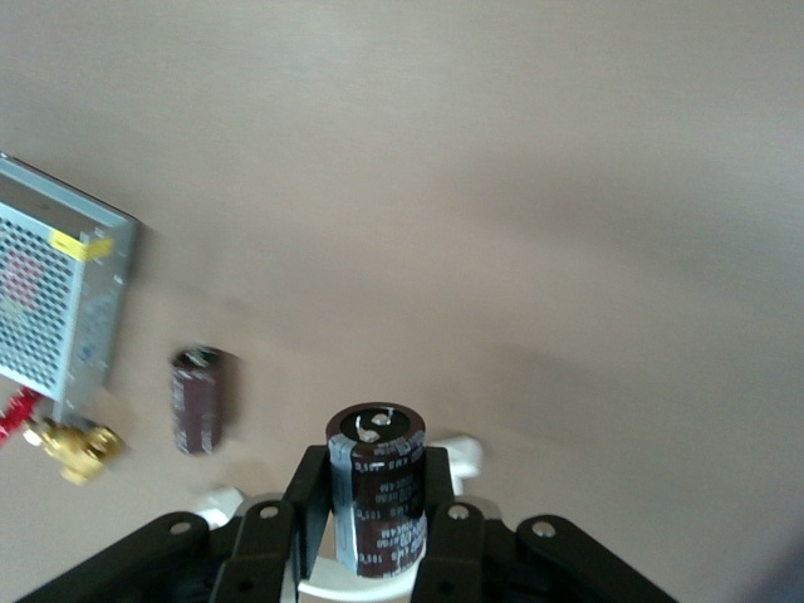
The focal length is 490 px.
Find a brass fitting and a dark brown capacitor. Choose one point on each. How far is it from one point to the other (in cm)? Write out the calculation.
Brass fitting: pixel (76, 449), depth ~ 32.6 cm
Dark brown capacitor: pixel (378, 490), depth ~ 13.8 cm
Difference in the image plane ~ 22.0 cm
Depth difference = 32.6 - 13.8 = 18.8 cm
Distance = sqrt(difference in the image plane**2 + depth difference**2) = sqrt(22.0**2 + 18.8**2) = 28.9 cm
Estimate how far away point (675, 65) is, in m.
0.207
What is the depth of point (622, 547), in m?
0.297
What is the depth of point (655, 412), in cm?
26.3
